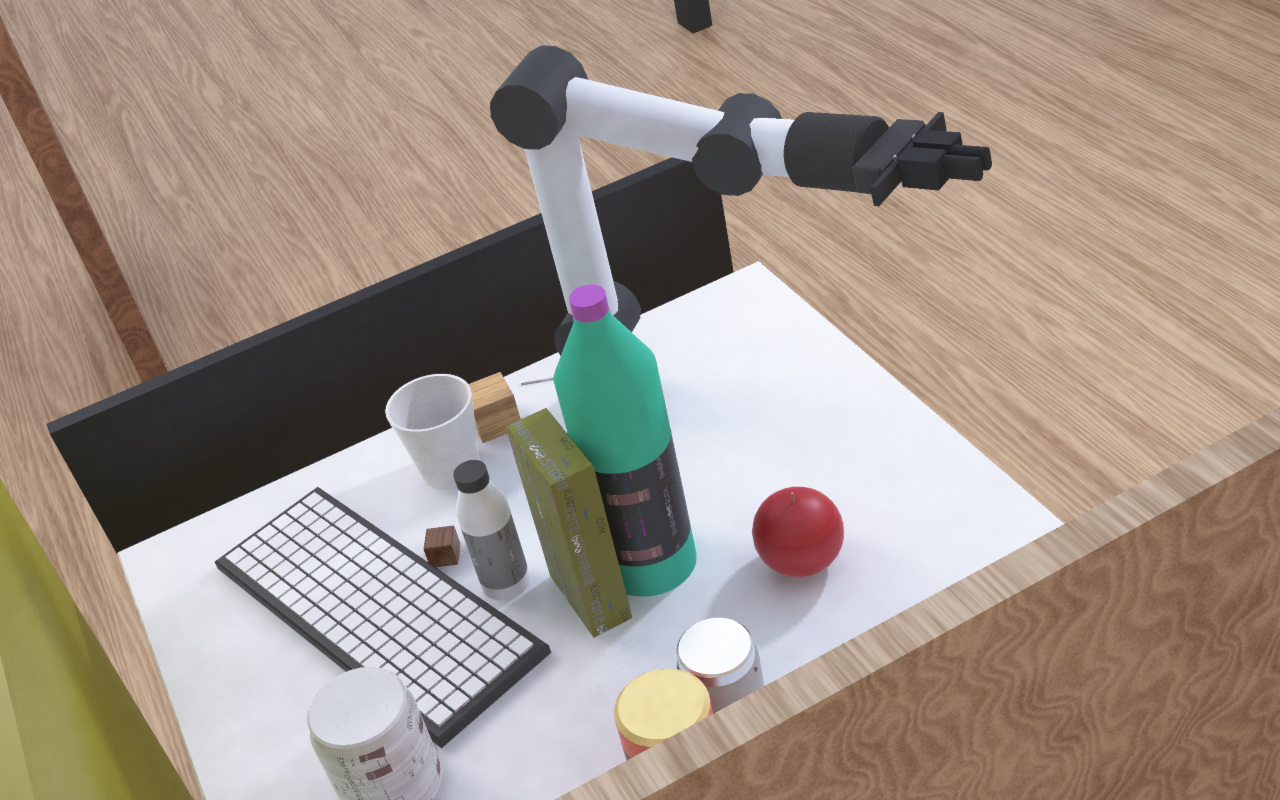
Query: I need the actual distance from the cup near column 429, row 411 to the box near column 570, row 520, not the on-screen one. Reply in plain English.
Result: I'd say 0.35 metres.
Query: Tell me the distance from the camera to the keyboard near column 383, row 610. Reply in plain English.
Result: I'd say 1.40 metres.
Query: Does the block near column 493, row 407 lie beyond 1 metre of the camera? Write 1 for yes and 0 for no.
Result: 1
